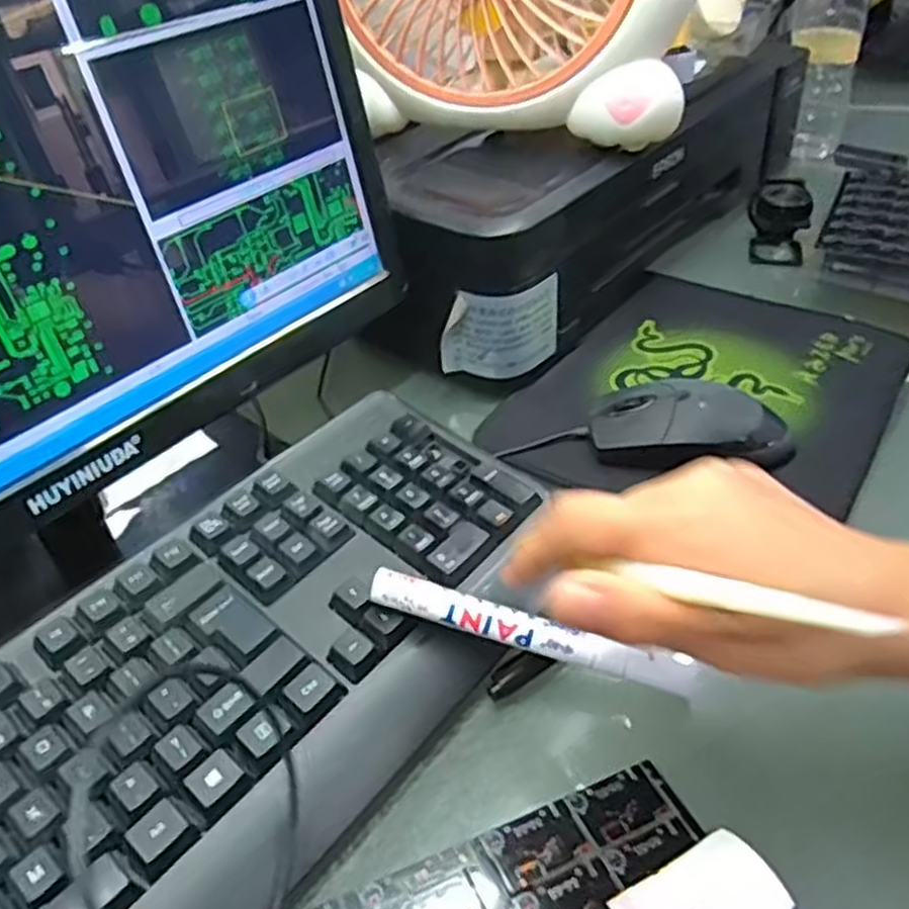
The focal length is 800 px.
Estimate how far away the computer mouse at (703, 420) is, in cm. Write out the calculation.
Endpoints: (586, 430), (787, 426)
Real span ≈ 11.7 cm
Apparent span = √((787 - 586)² + (430 - 426)²) = 201 px
Depth = focal length · real span / apparent span = 800 · 11.7 / 201 = 46.6 cm
